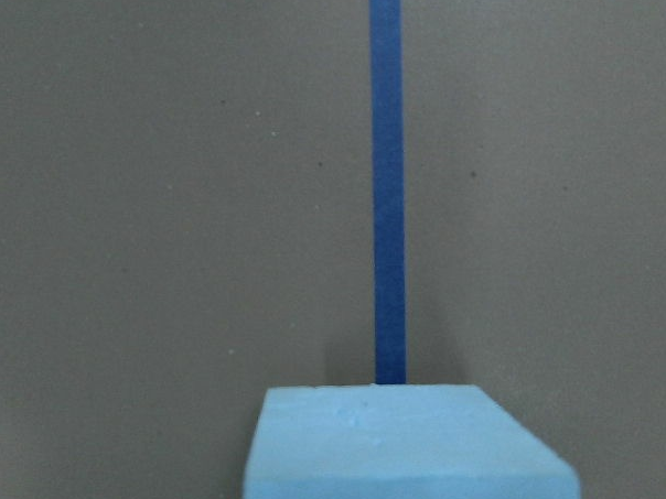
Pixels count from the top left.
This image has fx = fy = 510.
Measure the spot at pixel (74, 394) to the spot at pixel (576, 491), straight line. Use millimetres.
147 mm
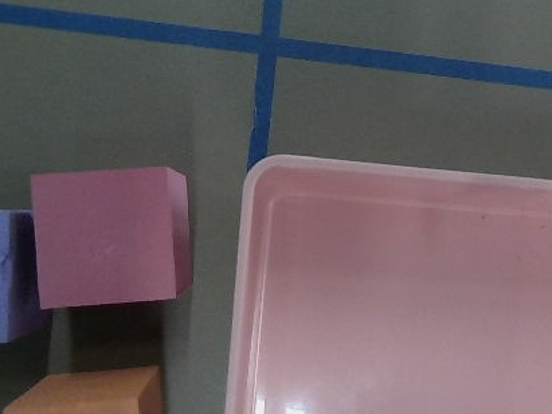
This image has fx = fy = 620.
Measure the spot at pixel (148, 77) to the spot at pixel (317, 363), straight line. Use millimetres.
181 mm
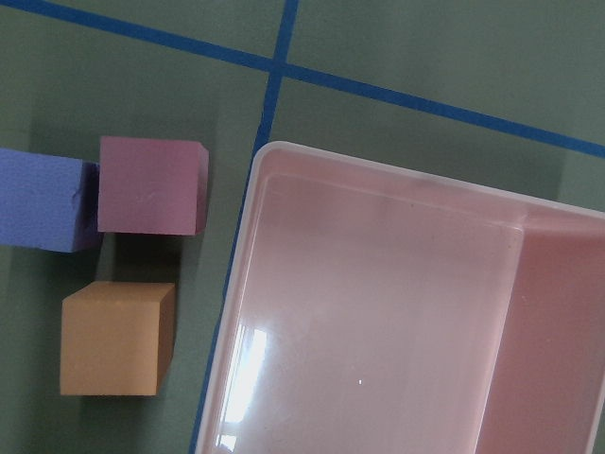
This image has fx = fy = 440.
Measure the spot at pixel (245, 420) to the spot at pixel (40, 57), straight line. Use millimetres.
316 mm
